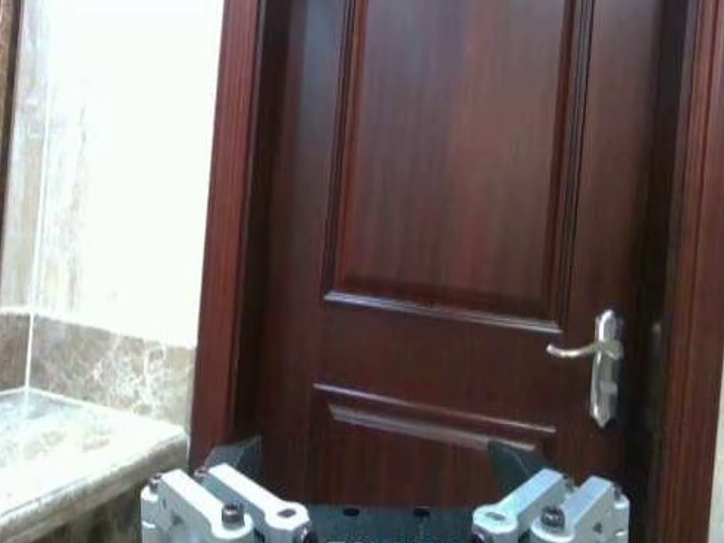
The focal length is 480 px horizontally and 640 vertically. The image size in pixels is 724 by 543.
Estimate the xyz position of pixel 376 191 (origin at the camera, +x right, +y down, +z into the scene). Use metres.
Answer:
(0.029, -0.114, 0.916)

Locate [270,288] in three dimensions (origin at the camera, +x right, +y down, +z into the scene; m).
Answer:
(-0.180, 0.026, 0.945)

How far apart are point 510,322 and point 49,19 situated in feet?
3.321

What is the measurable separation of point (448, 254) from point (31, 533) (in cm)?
69.2

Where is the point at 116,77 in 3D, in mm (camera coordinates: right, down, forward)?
(-486, -289, 941)

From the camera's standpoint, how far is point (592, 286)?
32.69 inches

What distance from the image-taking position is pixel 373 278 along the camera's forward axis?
90.8cm

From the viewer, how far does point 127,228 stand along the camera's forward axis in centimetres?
91.4

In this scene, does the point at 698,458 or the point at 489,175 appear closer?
the point at 698,458

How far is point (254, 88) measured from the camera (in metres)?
0.865

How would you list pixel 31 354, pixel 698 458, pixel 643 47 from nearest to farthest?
pixel 698 458 < pixel 643 47 < pixel 31 354

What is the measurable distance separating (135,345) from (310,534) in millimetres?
863

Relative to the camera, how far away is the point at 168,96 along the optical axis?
914 millimetres

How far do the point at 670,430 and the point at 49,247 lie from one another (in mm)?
1132

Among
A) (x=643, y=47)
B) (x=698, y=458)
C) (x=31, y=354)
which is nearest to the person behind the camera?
(x=698, y=458)

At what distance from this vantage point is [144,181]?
913mm

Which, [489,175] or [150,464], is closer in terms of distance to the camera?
[150,464]

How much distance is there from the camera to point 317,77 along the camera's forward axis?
94.8cm

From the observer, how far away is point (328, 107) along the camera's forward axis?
942mm

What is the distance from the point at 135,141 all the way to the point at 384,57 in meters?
0.496

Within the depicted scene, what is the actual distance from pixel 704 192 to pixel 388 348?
0.525 meters

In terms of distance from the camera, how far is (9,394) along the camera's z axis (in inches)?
34.38
